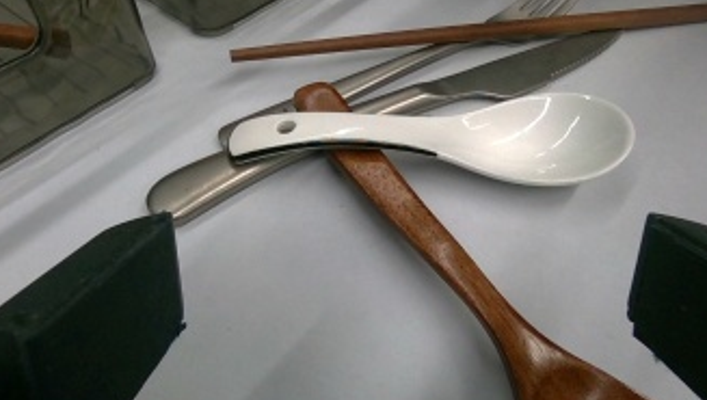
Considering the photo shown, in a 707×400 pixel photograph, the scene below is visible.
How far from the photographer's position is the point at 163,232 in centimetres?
7.9

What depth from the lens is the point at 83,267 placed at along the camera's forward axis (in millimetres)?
70

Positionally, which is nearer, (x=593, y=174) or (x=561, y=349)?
(x=561, y=349)

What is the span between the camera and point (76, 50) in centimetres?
15.7

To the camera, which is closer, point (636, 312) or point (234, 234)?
point (636, 312)

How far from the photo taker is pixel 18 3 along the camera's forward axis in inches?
5.63

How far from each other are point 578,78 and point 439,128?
0.087 meters

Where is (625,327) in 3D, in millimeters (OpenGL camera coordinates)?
(80, -37, -135)

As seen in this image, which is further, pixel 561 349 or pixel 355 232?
pixel 355 232

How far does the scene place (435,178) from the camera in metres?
0.165

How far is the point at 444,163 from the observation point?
0.169 m

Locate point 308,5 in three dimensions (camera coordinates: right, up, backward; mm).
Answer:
(-22, 93, -225)

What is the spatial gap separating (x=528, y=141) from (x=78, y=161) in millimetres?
156

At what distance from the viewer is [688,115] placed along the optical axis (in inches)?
7.58

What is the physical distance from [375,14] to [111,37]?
0.380 ft

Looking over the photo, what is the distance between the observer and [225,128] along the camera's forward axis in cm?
17.0

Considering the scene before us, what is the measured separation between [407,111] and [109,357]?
136mm
